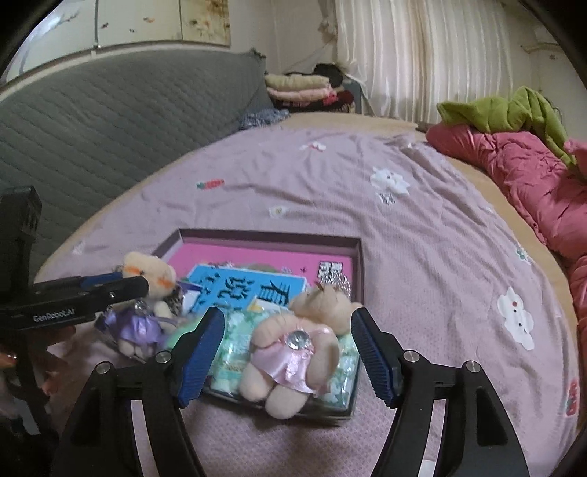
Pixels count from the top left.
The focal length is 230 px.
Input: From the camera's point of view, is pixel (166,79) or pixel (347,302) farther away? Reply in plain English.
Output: Between pixel (347,302) and pixel (166,79), the more distant from the lens is pixel (166,79).
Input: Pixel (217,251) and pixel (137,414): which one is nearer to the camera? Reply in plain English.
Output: Depth-wise, of pixel (217,251) and pixel (137,414), the nearer is pixel (137,414).
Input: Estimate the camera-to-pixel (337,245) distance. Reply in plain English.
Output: From the lens, pixel (337,245) is about 30.8 centimeters away.
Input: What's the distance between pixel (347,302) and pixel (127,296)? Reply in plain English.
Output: The real-world distance between pixel (347,302) and pixel (127,296) is approximately 17.9 centimeters.
